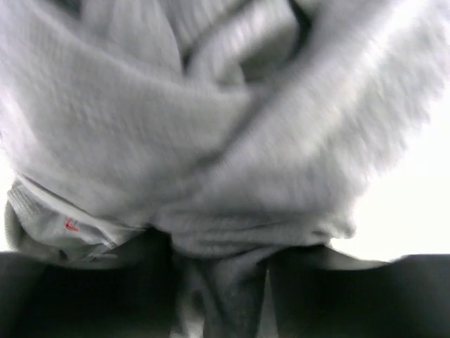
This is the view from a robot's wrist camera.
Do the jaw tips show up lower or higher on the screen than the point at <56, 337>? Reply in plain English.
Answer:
The jaw tips are higher in the image.
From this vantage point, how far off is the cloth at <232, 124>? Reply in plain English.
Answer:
Estimated at 67 millimeters.
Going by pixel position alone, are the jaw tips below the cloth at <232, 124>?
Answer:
Yes.
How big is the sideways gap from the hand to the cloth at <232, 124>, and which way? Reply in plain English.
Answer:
3 millimeters to the right to line up with the cloth at <232, 124>.
